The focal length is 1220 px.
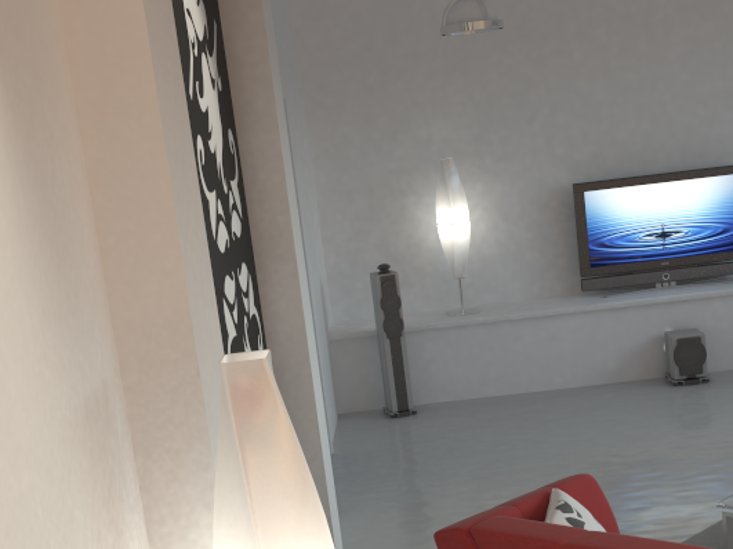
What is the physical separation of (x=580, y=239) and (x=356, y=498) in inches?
134

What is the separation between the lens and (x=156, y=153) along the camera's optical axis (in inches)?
119

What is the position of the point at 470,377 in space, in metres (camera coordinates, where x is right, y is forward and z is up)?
(0.82, 9.67, -0.82)

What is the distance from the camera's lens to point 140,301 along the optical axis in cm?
306

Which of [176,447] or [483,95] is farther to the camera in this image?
[483,95]

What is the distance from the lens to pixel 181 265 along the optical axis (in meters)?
3.05

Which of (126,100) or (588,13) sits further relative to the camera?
(588,13)

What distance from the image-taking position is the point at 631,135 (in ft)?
32.8

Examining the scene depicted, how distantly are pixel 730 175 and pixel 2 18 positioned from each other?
810 centimetres

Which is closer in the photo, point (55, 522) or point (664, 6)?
point (55, 522)

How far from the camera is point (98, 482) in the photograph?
9.07 feet

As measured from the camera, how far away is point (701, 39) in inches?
389

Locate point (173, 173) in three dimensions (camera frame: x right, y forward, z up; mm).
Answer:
(-478, 3070, 249)

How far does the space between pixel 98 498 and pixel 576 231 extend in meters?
7.77

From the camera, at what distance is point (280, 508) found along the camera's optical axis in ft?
9.17

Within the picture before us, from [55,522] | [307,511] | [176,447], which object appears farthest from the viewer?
[176,447]

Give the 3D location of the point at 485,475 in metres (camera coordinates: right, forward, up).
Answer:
(0.75, 7.63, -1.26)

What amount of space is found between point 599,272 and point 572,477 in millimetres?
4937

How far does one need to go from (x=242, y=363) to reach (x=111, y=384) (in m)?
0.40

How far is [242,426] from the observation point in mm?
2776

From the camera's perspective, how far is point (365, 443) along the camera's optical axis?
8744 mm

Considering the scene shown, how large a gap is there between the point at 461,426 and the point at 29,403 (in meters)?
6.69

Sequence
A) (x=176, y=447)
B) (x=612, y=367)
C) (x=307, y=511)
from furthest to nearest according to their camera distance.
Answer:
(x=612, y=367) > (x=176, y=447) > (x=307, y=511)
